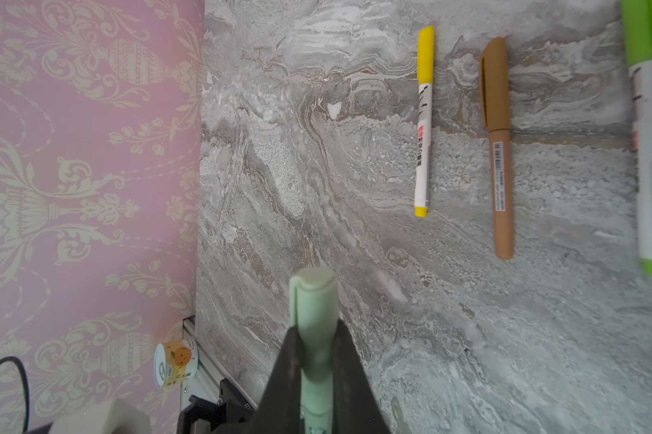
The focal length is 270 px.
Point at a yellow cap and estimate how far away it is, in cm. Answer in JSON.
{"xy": [427, 34], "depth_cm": 21.7}
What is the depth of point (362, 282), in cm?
27.0
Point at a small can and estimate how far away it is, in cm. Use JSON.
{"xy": [176, 359], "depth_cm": 53.6}
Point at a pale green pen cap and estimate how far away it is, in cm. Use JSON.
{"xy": [313, 284], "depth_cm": 8.6}
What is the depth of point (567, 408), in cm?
16.2
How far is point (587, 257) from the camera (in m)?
0.157
